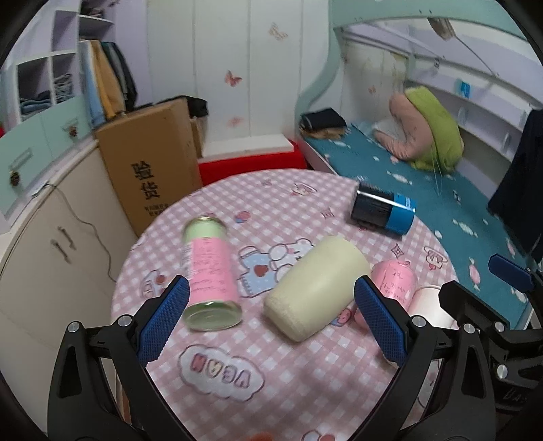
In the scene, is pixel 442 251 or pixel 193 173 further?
pixel 193 173

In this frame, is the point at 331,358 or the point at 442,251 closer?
the point at 331,358

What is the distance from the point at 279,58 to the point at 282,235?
1513mm

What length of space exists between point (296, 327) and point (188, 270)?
0.122 metres

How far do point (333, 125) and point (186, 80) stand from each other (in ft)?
3.757

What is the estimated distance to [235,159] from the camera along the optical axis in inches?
51.56

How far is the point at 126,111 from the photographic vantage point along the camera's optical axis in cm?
102.6

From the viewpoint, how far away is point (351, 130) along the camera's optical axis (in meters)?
1.631

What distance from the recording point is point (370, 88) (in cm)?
146.4

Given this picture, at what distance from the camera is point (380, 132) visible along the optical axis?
1368 millimetres

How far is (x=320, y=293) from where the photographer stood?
0.185 metres

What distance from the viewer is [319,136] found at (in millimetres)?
1412

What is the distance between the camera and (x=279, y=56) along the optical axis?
1.213 metres

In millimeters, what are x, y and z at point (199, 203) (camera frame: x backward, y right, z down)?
(-402, -147, -31)

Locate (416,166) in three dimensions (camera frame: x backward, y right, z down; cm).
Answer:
(-114.4, 98.9, -35.2)

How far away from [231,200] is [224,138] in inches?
52.93

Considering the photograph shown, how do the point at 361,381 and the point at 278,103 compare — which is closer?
the point at 361,381
